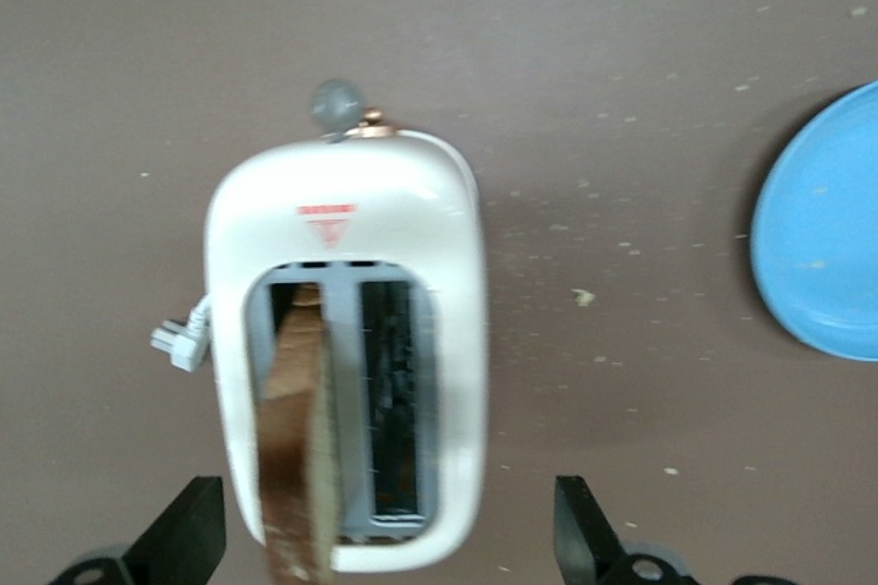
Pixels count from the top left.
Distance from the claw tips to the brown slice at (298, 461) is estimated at 52 mm.
